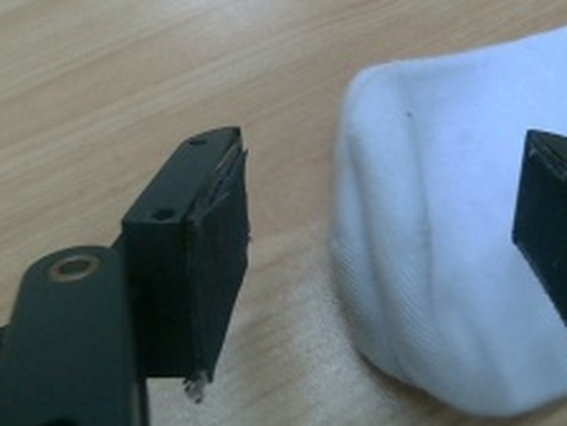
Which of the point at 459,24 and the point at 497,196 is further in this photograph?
the point at 459,24

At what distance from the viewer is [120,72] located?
0.533 ft

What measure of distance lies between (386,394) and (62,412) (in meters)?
0.076

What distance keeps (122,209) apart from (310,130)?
0.051 m

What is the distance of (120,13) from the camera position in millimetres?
173

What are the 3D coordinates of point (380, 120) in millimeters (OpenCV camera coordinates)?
(20, -18, 108)

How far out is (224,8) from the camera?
169 millimetres

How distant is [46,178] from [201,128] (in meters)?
0.041

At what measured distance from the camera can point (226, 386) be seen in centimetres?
12.0

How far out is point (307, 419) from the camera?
11.5 centimetres

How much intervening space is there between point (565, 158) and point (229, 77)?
10.0cm

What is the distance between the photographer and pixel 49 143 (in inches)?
6.08

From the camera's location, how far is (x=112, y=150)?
5.94 inches

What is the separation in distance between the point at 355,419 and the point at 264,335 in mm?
26

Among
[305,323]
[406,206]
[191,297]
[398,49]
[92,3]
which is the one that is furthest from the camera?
[92,3]

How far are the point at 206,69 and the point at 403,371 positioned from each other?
0.099 meters

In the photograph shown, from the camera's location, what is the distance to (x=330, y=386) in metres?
0.117

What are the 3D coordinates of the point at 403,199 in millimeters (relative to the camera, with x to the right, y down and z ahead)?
(22, -3, 99)

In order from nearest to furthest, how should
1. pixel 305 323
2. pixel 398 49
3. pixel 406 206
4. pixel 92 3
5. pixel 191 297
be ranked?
pixel 191 297 < pixel 406 206 < pixel 305 323 < pixel 398 49 < pixel 92 3

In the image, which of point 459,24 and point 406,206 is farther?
point 459,24

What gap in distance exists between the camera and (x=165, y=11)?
0.563ft

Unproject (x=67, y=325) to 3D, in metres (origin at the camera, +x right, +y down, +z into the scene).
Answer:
(-0.024, 0.013, 0.066)
